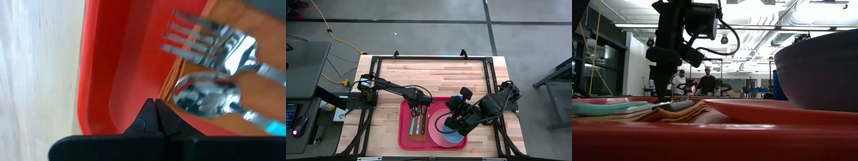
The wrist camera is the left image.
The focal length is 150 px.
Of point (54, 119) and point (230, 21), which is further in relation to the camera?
point (54, 119)

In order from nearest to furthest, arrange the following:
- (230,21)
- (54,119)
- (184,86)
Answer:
(230,21)
(184,86)
(54,119)

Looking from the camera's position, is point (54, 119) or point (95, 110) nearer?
point (95, 110)

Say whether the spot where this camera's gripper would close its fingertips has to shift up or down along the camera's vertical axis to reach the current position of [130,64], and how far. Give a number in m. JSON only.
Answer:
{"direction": "up", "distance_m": 0.033}

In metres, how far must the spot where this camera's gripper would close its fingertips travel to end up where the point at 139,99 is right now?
0.028

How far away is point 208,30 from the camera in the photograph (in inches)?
3.82

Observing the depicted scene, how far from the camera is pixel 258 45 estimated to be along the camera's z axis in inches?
3.77

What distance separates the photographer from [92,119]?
0.139 metres

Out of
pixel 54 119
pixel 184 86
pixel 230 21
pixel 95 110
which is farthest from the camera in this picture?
pixel 54 119

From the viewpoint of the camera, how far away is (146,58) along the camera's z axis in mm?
117

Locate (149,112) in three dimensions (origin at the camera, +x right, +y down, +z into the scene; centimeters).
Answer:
(0.3, 1.7, 8.1)

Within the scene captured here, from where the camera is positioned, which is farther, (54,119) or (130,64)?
(54,119)

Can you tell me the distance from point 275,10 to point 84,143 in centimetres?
12.3

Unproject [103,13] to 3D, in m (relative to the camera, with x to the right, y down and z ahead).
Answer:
(-0.028, -0.047, 0.101)

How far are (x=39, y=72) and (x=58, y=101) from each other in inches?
1.31

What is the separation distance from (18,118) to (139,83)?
0.150 meters

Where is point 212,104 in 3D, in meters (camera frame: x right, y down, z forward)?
(0.056, 0.018, 0.118)

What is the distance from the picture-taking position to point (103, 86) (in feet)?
0.422

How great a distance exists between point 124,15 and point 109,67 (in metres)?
0.043

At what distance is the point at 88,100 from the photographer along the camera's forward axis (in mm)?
128

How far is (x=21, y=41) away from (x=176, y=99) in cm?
14.2

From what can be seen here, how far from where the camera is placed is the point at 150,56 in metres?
0.116

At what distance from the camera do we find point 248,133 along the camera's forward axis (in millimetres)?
127

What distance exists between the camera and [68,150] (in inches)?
1.37

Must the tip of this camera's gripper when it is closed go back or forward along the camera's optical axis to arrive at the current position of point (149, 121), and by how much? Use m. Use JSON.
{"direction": "back", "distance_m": 0.039}

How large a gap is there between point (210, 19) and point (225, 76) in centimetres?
4.3

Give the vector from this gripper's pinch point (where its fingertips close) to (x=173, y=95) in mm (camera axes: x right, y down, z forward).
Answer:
(15, -7, 11)
